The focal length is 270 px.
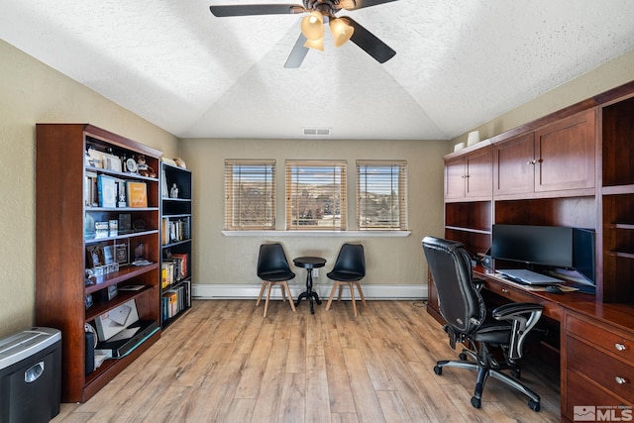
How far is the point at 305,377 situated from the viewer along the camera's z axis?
7.27 ft

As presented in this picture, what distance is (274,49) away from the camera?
2656mm

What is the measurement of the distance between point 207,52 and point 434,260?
2690 mm

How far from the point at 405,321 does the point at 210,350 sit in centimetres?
223

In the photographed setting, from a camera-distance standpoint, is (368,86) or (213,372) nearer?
(213,372)

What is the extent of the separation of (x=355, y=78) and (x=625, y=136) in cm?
221

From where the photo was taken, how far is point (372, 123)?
3.70 meters

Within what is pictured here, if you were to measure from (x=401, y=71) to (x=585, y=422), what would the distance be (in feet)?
9.94

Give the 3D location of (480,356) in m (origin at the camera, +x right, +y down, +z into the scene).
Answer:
(1.29, 1.14, 2.15)

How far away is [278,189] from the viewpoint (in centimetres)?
411

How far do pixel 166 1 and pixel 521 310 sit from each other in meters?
3.22

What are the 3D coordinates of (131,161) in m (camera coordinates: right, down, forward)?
(-1.72, -0.46, 2.53)

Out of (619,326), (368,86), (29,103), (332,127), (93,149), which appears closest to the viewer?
(619,326)

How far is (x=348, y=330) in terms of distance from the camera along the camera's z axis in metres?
3.09

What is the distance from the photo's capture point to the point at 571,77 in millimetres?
2221

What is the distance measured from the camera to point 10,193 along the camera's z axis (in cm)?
177

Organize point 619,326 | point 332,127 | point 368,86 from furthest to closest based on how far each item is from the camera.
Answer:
point 332,127 → point 368,86 → point 619,326

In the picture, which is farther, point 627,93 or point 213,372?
point 213,372

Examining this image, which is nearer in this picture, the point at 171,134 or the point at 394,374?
the point at 394,374

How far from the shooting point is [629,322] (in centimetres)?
144

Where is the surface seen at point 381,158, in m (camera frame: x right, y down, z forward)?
(0.98, -0.80, 4.14)

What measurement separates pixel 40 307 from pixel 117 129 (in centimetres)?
173

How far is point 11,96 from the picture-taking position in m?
1.77
